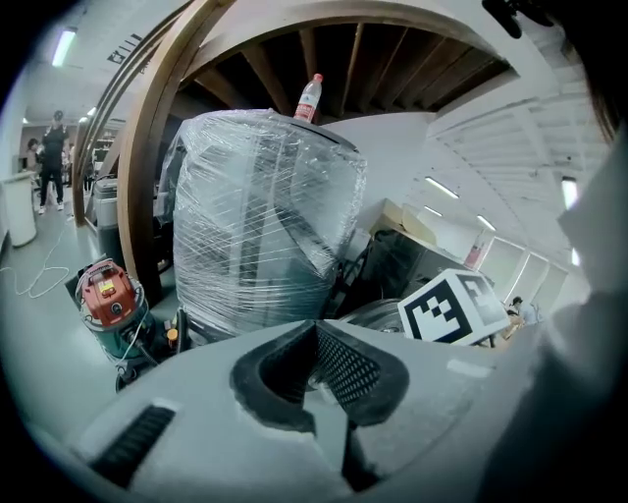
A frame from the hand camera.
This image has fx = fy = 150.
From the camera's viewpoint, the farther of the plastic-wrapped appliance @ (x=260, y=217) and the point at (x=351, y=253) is the point at (x=351, y=253).
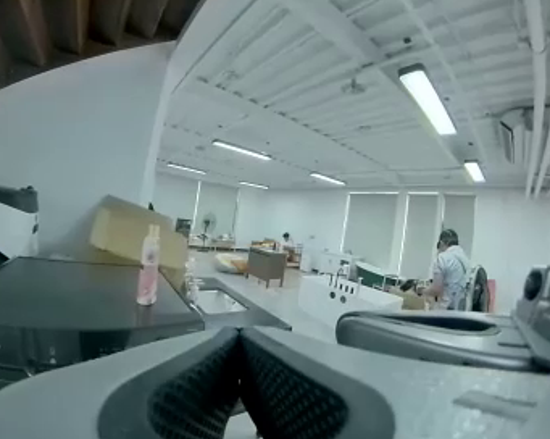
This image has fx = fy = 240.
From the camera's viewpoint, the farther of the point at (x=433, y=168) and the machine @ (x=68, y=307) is the point at (x=433, y=168).
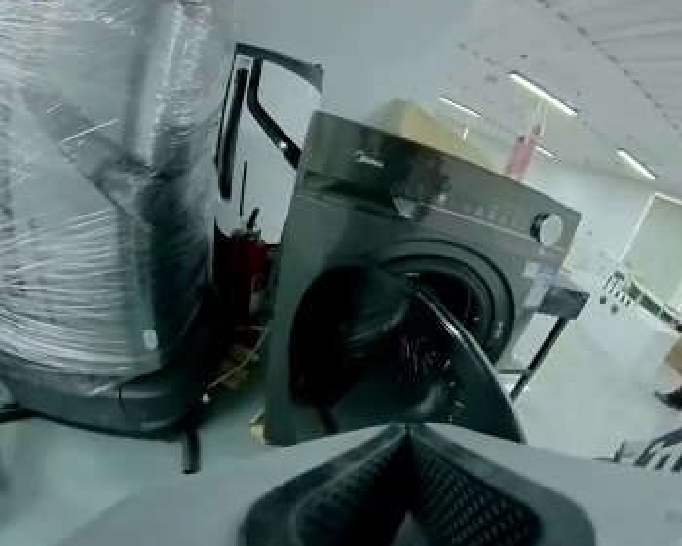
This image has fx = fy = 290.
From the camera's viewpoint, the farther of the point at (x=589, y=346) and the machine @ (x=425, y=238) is the point at (x=589, y=346).
